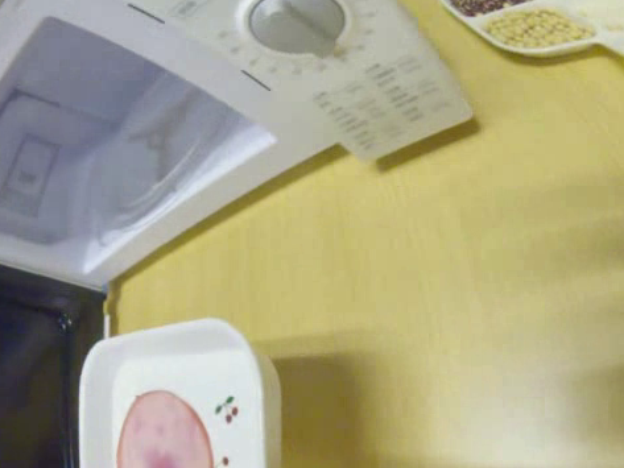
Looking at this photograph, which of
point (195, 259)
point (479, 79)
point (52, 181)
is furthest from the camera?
point (52, 181)

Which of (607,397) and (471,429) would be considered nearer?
(607,397)

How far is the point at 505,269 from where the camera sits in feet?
0.669

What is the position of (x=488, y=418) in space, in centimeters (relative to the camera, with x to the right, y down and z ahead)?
(9.0, 9.5, 17.6)

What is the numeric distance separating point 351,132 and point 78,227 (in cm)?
34.0

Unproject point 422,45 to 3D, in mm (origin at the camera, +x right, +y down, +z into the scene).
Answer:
(55, -106, 181)

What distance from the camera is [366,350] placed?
231 mm

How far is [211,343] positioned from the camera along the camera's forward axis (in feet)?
0.574

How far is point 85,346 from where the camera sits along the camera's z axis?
373mm

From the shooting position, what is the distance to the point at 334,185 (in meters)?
0.297

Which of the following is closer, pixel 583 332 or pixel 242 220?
pixel 583 332

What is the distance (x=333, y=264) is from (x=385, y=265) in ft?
0.123

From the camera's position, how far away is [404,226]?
9.87 inches

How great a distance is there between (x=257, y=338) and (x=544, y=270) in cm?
19.1

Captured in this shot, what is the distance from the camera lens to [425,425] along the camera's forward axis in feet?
0.630

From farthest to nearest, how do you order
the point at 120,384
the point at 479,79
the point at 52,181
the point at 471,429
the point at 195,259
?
the point at 52,181
the point at 195,259
the point at 479,79
the point at 120,384
the point at 471,429

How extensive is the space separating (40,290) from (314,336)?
300mm

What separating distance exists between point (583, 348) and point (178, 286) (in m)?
0.316

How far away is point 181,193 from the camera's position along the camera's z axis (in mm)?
333

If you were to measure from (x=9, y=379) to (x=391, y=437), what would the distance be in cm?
33.9

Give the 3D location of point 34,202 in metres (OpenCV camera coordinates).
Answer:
(-0.298, -0.057, 0.396)

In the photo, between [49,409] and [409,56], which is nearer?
[409,56]

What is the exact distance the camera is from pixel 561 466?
144 millimetres
